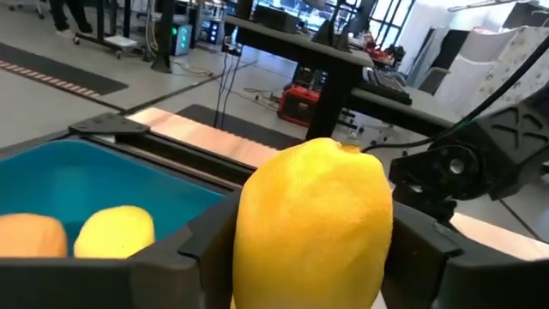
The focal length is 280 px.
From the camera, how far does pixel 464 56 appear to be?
3.773 meters

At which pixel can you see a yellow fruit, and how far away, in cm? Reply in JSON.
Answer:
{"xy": [313, 218], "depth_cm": 6.9}

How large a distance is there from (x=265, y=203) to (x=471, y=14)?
16.918ft

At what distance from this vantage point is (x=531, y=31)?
313.8 cm

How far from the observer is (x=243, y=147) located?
39.3 cm

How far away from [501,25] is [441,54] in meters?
0.780

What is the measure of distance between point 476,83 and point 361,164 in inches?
172.25

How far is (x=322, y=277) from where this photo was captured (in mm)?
70

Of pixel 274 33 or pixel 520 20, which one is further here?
pixel 520 20

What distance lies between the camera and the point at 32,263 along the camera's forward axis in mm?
36

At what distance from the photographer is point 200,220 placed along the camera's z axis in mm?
78

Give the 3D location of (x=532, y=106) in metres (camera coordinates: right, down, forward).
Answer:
(0.181, -0.036, 0.195)

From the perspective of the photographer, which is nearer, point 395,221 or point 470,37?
point 395,221

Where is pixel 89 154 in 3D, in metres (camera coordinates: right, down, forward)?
(-0.133, -0.001, 0.196)

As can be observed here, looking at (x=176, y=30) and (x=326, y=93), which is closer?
(x=326, y=93)

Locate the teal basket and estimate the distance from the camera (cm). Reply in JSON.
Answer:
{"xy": [77, 175], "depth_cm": 19.9}

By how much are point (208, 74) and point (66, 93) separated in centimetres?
180.5

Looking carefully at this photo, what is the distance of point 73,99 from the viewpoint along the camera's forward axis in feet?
7.110

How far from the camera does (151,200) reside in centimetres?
20.3
